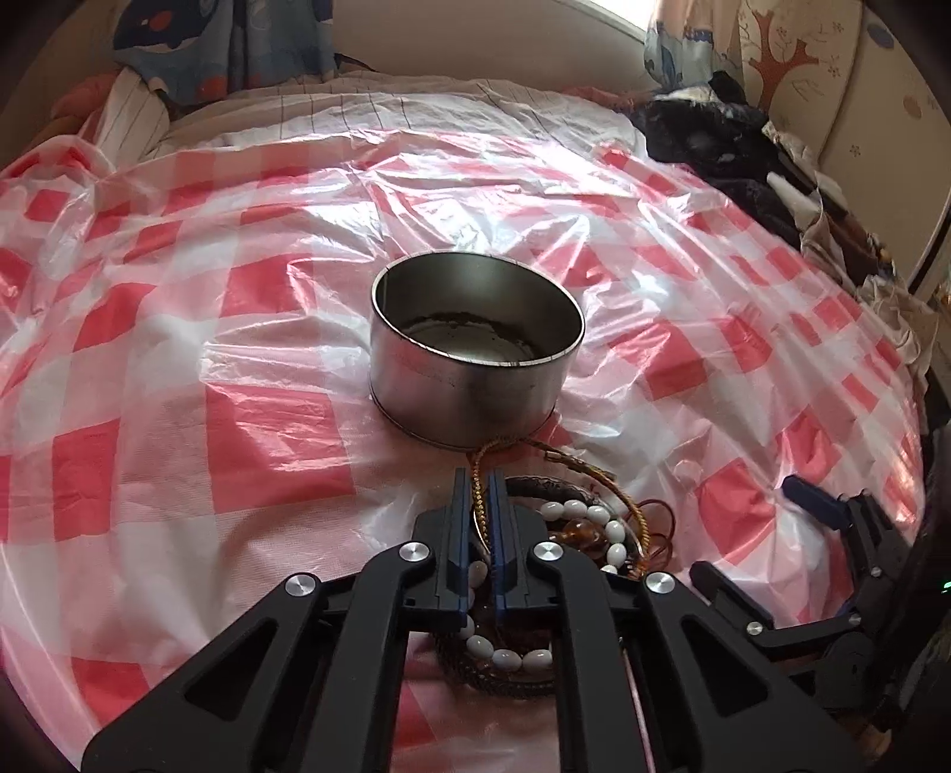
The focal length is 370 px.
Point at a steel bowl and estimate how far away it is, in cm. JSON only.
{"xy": [474, 339], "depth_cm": 20.1}
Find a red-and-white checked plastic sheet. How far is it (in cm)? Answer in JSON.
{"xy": [196, 444], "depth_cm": 11.2}
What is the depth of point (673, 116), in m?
0.549
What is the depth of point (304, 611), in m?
0.057
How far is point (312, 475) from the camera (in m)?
0.127
